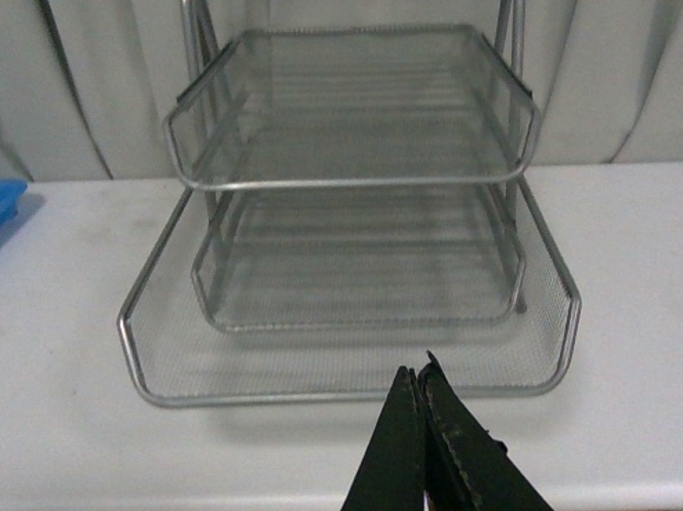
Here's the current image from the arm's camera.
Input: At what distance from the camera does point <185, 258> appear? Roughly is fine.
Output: 0.41 m, roughly.
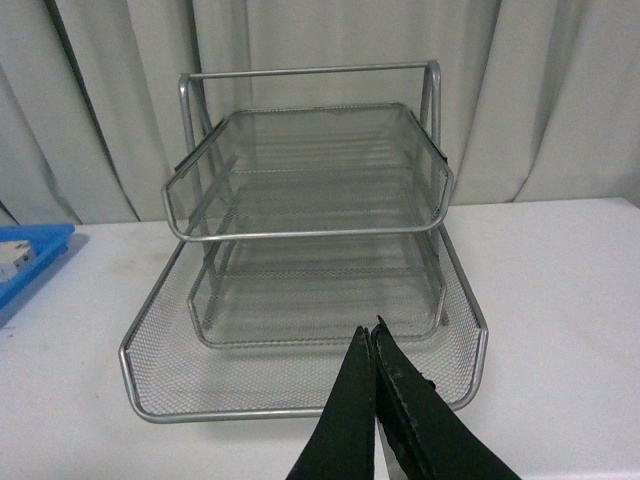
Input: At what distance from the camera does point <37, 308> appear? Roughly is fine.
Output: 0.53 m, roughly.
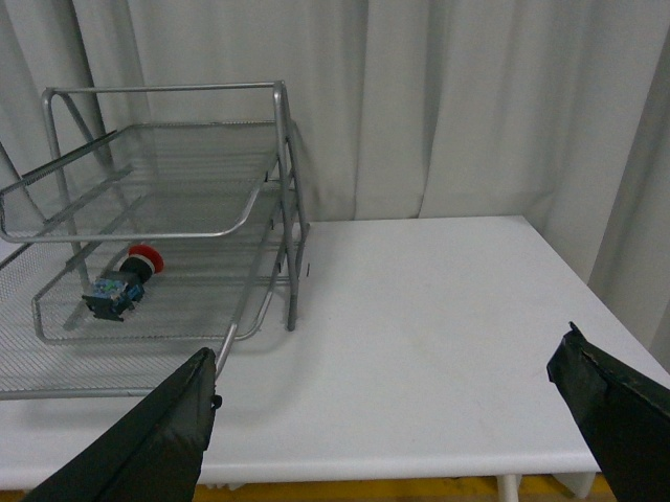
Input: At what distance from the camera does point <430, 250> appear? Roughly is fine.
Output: 0.66 m, roughly.
